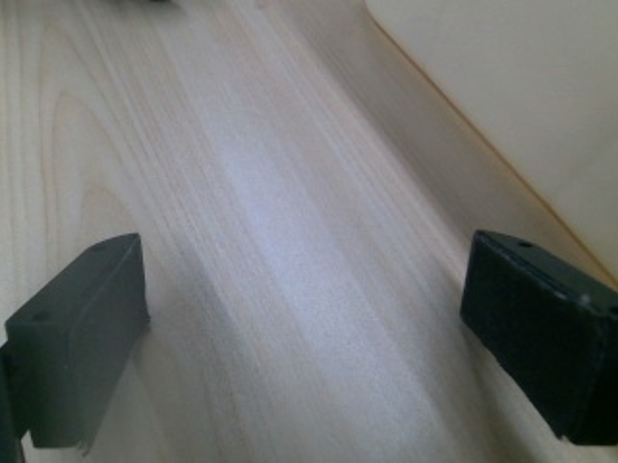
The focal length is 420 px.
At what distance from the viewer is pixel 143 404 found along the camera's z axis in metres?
0.091

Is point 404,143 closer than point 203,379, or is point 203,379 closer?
point 203,379

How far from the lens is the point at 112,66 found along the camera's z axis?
5.64 inches

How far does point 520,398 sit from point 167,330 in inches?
3.25

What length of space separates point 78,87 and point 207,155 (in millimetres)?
56

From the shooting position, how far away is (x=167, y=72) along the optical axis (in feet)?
0.471

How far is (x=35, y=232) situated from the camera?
0.109m

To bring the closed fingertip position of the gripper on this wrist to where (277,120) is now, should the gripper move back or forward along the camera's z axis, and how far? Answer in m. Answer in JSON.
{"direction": "forward", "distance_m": 0.023}

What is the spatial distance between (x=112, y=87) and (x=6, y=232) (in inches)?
2.38

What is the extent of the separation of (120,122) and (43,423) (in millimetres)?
99

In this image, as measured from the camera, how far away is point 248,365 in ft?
0.319

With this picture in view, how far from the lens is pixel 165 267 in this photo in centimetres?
10.8

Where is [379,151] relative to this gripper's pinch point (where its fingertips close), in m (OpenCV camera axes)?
(0.024, -0.031, 0.019)

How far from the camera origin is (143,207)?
0.381ft

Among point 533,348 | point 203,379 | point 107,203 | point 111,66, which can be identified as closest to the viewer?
point 533,348

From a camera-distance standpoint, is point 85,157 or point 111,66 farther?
point 111,66

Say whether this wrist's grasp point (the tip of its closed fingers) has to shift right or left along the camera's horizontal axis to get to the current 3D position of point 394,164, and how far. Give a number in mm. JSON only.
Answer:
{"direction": "right", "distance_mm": 28}

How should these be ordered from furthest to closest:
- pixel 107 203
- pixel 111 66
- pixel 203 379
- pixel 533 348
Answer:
pixel 111 66, pixel 107 203, pixel 203 379, pixel 533 348

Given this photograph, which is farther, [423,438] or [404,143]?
[404,143]

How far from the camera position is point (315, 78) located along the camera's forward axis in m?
0.146

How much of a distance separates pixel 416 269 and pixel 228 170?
60 mm

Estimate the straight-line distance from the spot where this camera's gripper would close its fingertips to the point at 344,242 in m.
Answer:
0.013

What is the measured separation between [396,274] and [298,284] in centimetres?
2.6

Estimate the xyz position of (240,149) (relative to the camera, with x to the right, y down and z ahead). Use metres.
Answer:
(-0.021, -0.025, 0.129)

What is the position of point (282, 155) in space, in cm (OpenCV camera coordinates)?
(-0.8, -2.3, 12.9)

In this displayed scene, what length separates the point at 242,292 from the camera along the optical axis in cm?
10.6

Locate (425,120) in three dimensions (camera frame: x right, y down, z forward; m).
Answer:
(0.037, -0.036, 0.139)
